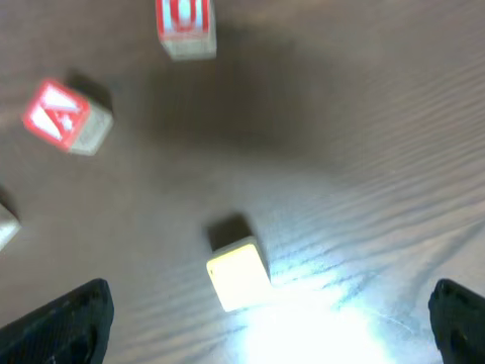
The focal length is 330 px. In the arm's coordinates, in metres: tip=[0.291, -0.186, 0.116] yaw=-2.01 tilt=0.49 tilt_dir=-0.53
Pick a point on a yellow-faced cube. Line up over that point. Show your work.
Yellow-faced cube: at (237, 273)
Going straight down, the gripper lands at: (258, 239)
Error right in the picture ≈ -0.012 m
Error up in the picture ≈ -0.016 m
Picture right, in the arm's axes = (cos(yaw), sin(yaw)) = (cos(-2.01), sin(-2.01)) = (-0.425, -0.905)
Picture up, in the arm's axes = (-sin(yaw), cos(yaw)) = (0.905, -0.425)
Move = error right × picture right + error up × picture up = -0.012 × (-0.425, -0.905) + (-0.016) × (0.905, -0.425) = (-0.009, 0.018) m
Goal = tip + move = (0.291, -0.186) + (-0.009, 0.018) = (0.282, -0.168) m
Distance to move = √((-0.009)² + 0.018²) = 0.02012 m
Already lined up (within 0.02 m)? 0.02012 ≥ 0.02, so no
